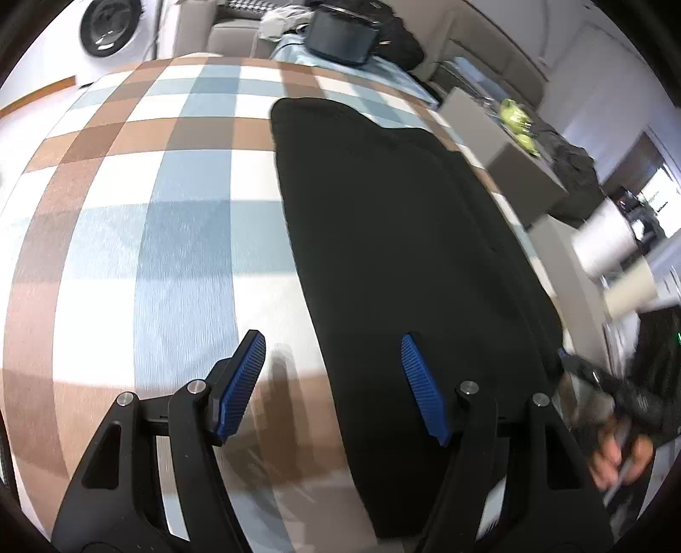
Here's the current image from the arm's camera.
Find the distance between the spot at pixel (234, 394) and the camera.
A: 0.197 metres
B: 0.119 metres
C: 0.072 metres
C

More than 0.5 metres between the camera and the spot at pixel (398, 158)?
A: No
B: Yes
A

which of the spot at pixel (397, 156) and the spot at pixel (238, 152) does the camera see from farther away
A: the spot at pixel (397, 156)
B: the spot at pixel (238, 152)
A

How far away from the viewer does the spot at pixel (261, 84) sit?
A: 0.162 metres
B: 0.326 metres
B

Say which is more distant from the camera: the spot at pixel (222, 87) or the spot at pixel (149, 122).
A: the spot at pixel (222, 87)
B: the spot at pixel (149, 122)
A

